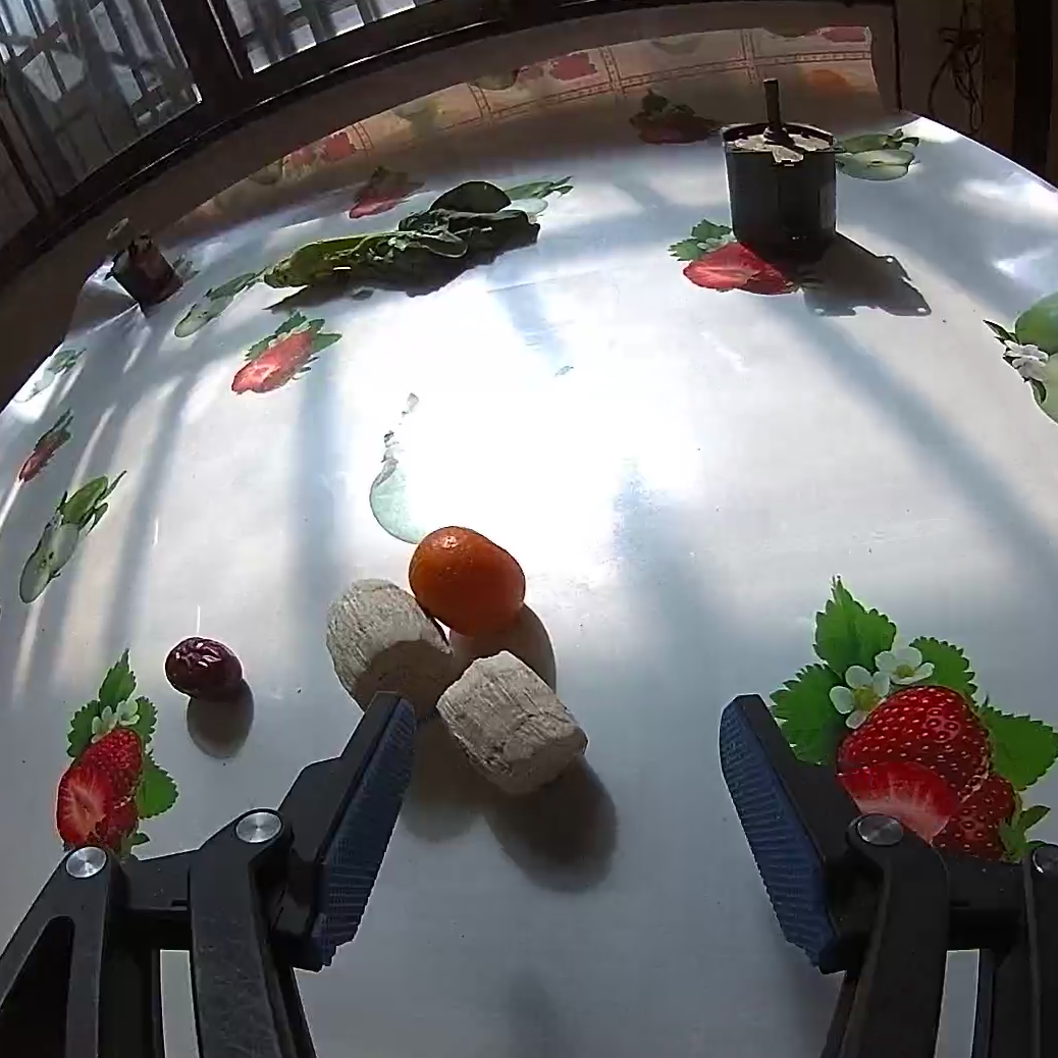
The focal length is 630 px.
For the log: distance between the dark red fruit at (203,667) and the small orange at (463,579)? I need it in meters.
approx. 0.098 meters
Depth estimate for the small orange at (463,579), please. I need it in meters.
approx. 0.164 meters
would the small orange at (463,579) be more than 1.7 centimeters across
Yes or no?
yes
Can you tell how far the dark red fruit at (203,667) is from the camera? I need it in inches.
approx. 7.0 inches
